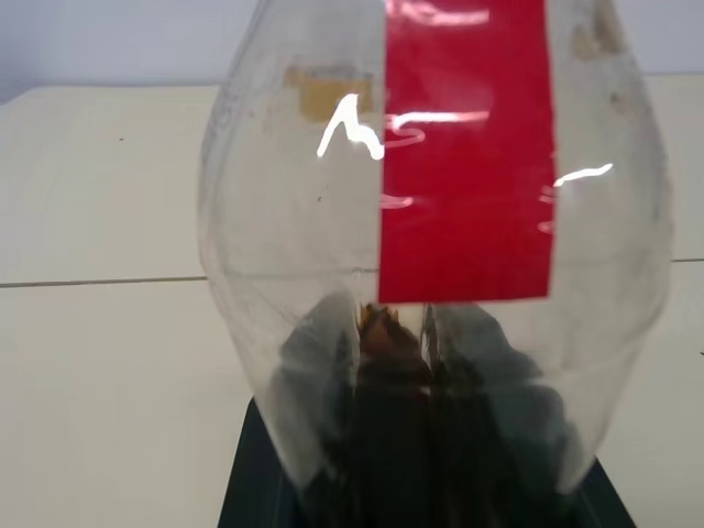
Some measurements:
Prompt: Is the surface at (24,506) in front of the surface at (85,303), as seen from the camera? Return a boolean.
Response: true

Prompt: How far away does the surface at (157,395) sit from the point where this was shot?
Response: about 16.2 centimeters

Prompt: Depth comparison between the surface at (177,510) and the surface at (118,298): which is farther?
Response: the surface at (118,298)

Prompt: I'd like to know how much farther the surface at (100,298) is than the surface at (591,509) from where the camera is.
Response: about 14.9 centimeters

